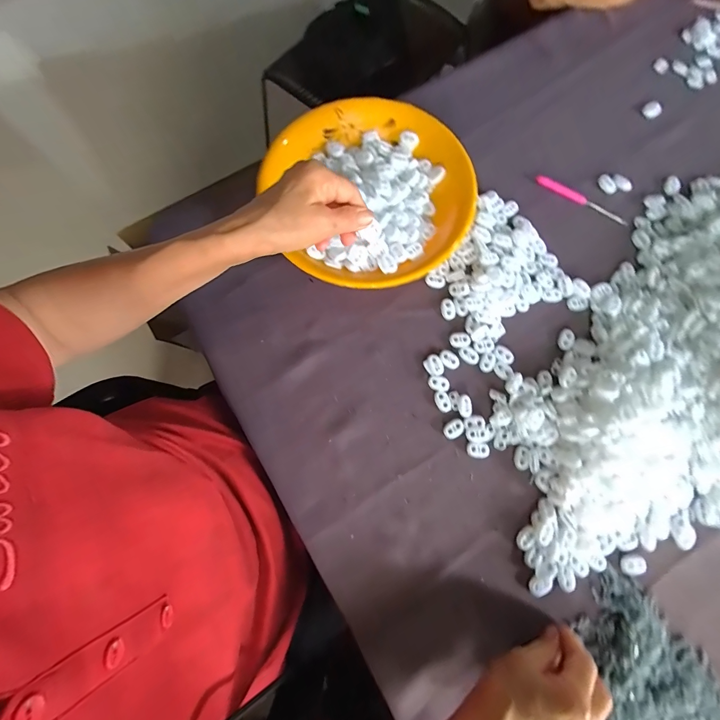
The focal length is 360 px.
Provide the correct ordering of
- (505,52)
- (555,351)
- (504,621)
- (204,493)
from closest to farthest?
1. (204,493)
2. (504,621)
3. (555,351)
4. (505,52)

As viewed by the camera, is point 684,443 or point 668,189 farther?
point 668,189

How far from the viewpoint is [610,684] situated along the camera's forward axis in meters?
0.319

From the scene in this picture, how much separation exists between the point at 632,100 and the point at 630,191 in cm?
15.8

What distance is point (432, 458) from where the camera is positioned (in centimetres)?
37.7

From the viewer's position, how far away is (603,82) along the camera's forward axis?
50.1cm

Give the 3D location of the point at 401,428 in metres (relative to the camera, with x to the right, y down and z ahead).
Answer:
(0.045, 0.073, 0.384)

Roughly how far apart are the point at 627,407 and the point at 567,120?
39.3 centimetres

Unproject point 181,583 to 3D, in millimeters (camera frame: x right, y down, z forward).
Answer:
(-127, 159, 256)

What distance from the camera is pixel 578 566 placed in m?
0.348

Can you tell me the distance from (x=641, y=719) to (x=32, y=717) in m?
0.442

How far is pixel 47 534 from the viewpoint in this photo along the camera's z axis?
0.586 ft

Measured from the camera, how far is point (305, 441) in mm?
380

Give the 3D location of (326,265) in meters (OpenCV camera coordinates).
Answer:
(-0.037, -0.105, 0.397)

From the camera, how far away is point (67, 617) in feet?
0.576

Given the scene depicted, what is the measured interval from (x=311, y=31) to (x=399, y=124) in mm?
508

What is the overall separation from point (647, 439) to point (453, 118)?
17.36 inches

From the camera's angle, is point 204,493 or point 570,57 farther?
point 570,57

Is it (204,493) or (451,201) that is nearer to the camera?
(204,493)

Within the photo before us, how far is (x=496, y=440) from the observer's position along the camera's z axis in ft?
1.240

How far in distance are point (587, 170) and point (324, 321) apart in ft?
1.291

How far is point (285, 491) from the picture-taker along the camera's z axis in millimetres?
371

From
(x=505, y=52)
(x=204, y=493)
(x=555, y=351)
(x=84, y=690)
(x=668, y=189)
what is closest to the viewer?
(x=84, y=690)
